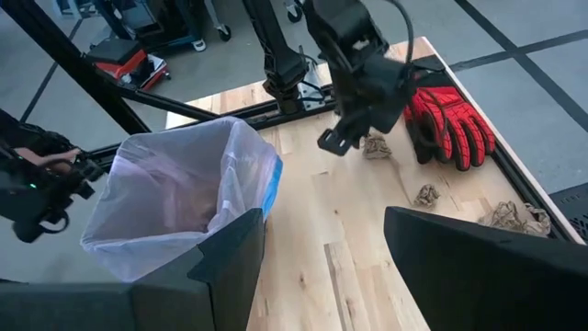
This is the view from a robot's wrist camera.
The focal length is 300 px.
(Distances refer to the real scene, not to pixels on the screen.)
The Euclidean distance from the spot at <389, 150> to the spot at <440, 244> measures fifty-nine centimetres.
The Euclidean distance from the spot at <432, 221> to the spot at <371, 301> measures forty-six centimetres.
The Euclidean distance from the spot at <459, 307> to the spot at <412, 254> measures two centimetres.
